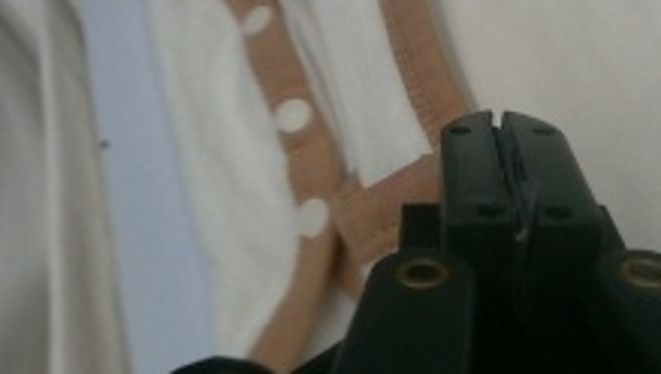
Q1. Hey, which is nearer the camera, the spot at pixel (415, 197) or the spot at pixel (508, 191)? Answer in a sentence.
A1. Of the spot at pixel (415, 197) and the spot at pixel (508, 191), the lower depth value goes to the spot at pixel (508, 191).

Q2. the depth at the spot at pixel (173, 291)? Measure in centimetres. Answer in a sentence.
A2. The picture puts the spot at pixel (173, 291) at a depth of 15.4 cm.

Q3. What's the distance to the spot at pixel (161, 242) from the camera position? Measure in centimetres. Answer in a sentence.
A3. From where the picture was taken, the spot at pixel (161, 242) is about 15.9 cm away.

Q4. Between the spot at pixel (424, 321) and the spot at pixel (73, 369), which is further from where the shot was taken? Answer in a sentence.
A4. Of the two, the spot at pixel (73, 369) and the spot at pixel (424, 321), the farther is the spot at pixel (73, 369).

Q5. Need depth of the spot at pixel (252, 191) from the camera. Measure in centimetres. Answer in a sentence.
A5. The picture puts the spot at pixel (252, 191) at a depth of 15.5 cm.

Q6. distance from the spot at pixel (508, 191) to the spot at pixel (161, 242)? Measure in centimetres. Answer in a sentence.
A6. distance from the spot at pixel (508, 191) to the spot at pixel (161, 242) is roughly 9.7 cm

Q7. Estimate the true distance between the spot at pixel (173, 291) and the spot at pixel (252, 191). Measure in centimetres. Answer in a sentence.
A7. The real-world distance between the spot at pixel (173, 291) and the spot at pixel (252, 191) is approximately 2.7 cm.

